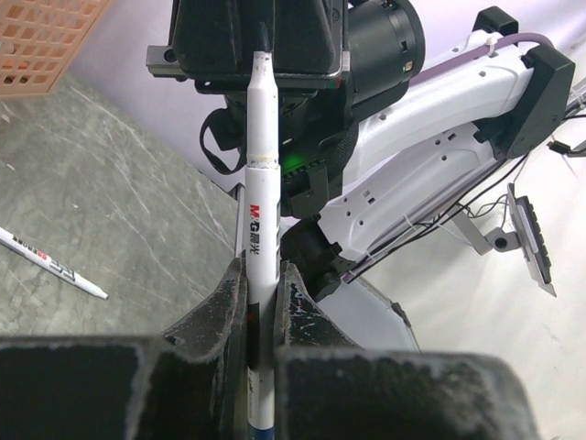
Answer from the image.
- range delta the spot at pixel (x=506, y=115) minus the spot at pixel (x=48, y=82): -11.2 cm
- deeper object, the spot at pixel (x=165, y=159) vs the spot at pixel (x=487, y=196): The spot at pixel (x=487, y=196)
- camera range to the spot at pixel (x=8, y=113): 41.9 cm
